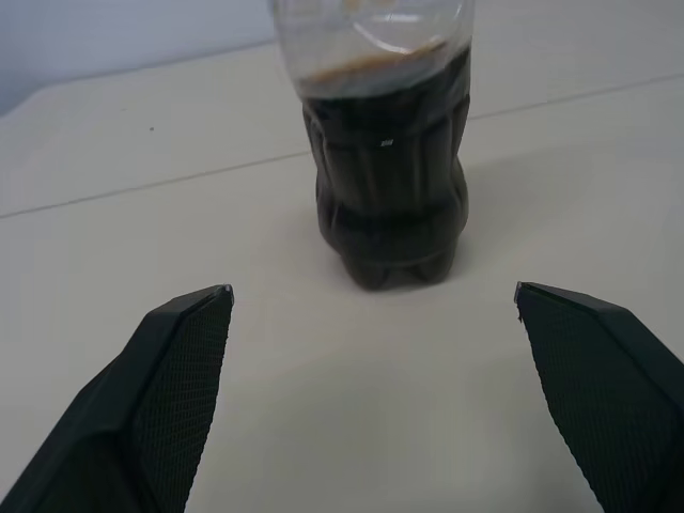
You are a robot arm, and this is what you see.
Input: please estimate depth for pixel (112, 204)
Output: 10.7 in
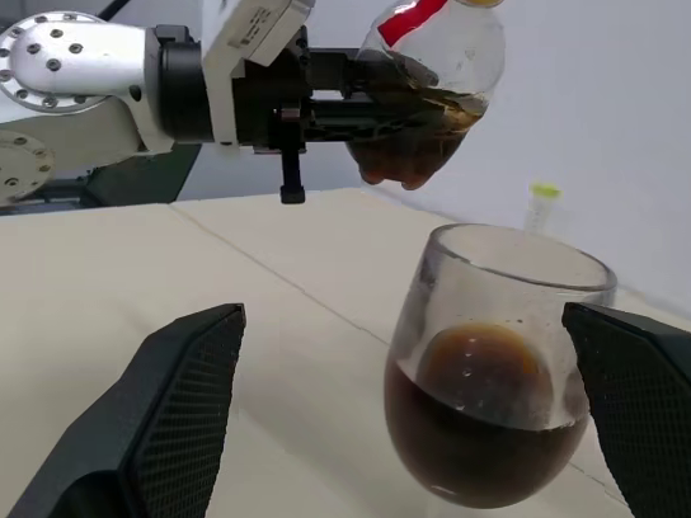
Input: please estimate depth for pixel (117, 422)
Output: 2.4 in
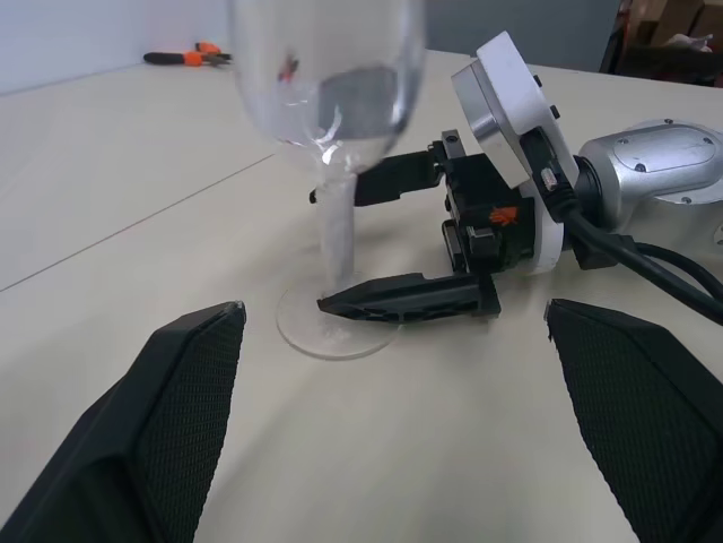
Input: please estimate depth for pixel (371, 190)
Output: 10.2 in
